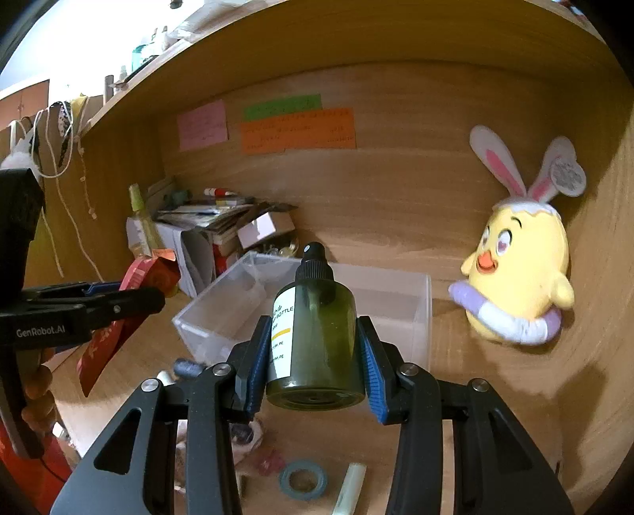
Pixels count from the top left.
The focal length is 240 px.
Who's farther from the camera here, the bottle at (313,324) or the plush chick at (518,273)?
the plush chick
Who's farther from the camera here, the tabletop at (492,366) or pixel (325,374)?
the tabletop at (492,366)
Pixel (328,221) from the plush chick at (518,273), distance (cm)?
30.2 centimetres
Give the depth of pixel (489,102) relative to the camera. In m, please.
0.213 metres
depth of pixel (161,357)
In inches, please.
11.1 inches
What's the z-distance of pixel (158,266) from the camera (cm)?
14.9 centimetres
